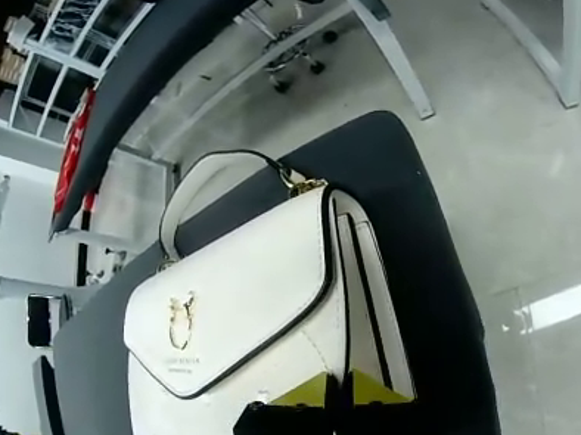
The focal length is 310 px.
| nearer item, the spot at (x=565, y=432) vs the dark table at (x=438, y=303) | dark table at (x=438, y=303) |
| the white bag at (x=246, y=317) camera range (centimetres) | 12.3 |
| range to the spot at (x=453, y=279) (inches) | 5.3 |
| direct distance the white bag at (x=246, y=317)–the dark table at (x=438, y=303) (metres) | 0.091 |
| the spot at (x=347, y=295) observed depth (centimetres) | 11.1 |
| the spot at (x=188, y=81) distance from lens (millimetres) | 2378 |
